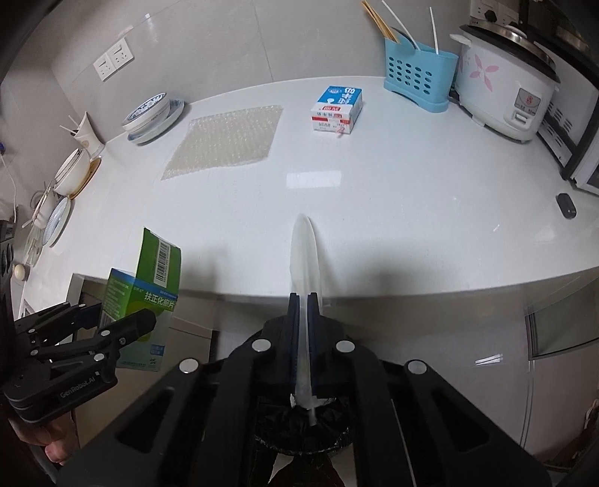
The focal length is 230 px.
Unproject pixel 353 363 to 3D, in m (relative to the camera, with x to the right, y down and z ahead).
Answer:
(0.016, 0.039, 0.067)

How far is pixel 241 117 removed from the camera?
16.36 inches

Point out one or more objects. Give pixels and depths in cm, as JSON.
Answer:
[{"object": "bubble wrap sheet", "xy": [228, 139], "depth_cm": 38.9}, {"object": "milk carton", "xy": [337, 109], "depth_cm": 32.4}]

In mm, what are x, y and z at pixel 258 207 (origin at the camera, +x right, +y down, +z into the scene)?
(-62, -49, 299)

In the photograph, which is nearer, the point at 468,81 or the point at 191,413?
the point at 191,413

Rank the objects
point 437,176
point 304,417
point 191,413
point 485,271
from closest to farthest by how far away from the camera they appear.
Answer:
point 191,413 → point 485,271 → point 437,176 → point 304,417

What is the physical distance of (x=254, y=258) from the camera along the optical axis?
0.26m

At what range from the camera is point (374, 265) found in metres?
0.24

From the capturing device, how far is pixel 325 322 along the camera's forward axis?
96 millimetres

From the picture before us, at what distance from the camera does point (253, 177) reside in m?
0.33

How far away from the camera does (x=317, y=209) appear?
283mm

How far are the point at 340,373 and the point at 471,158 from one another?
0.40 metres

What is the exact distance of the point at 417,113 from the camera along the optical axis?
369 mm

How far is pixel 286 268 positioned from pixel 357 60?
0.55 m

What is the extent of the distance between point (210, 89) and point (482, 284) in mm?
752

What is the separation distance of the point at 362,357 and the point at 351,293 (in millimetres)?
161

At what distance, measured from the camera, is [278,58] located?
444 millimetres

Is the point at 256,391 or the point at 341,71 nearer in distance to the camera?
the point at 256,391
